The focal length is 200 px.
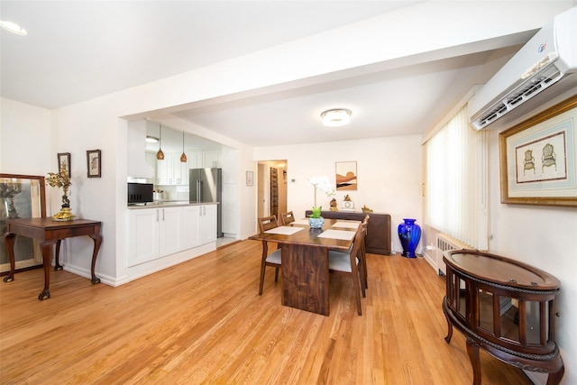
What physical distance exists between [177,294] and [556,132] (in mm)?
3349

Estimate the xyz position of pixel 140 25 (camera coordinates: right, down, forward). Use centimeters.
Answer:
(-107, -120, 146)

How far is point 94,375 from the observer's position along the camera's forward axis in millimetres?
1275

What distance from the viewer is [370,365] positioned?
4.45 ft

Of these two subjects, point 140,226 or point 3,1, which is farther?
point 140,226

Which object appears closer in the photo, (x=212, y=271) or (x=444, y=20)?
(x=444, y=20)

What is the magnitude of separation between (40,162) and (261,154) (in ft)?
12.6

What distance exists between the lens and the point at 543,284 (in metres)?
1.02

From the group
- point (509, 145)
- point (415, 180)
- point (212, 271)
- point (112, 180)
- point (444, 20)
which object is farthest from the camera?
point (415, 180)

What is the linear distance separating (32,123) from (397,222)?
247 inches

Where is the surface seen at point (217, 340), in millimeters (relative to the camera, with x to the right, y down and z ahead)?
(-554, 1157, 1581)

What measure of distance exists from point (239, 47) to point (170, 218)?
262 cm

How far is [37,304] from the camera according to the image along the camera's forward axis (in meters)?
2.05

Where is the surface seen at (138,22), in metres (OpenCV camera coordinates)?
(-1.06, -1.20, 1.42)

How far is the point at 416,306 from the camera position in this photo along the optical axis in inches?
81.1

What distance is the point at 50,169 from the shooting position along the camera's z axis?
3.07m

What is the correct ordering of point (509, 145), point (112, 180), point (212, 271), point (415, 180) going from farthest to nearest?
point (415, 180)
point (212, 271)
point (112, 180)
point (509, 145)

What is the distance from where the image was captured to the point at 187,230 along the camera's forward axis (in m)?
3.47

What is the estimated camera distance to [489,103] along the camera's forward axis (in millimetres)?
1390

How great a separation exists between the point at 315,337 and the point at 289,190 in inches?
146

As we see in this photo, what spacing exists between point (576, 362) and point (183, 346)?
2299mm

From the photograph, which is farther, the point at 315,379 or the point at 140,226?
the point at 140,226

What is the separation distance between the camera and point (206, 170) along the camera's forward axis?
503 cm
